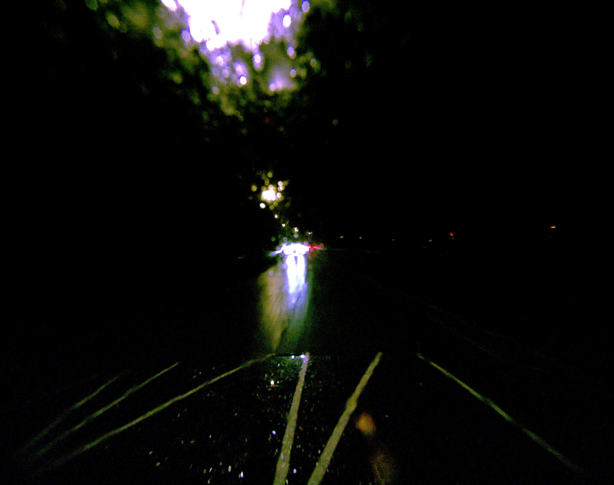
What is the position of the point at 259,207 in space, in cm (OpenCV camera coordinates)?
(-298, -231, 1315)

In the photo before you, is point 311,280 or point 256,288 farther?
point 311,280

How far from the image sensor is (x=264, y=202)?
13683mm

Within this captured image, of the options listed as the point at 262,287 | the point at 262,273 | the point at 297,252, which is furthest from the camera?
the point at 297,252

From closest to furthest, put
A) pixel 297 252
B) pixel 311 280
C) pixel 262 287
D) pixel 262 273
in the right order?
1. pixel 262 287
2. pixel 311 280
3. pixel 262 273
4. pixel 297 252

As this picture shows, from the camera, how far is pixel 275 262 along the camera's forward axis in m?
18.0

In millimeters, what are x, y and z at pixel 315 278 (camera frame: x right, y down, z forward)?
(326, 1570, 10218)

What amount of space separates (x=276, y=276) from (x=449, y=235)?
21353mm

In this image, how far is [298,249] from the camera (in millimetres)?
32803

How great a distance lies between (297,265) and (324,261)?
2.91 metres

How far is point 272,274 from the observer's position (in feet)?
39.9

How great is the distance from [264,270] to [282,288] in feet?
16.9

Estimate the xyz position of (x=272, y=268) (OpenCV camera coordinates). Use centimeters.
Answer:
(-238, 160, 1431)

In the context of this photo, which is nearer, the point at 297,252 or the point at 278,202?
the point at 297,252

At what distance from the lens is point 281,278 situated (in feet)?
35.1

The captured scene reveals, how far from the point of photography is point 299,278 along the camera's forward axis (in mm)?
10252

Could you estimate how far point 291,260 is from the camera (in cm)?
2053

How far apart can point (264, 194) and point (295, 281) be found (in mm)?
6393

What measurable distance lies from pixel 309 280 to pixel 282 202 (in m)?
28.9

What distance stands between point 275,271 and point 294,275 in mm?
2394

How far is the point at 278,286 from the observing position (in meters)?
8.59

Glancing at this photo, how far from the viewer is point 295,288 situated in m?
8.19

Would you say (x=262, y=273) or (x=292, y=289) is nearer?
(x=292, y=289)
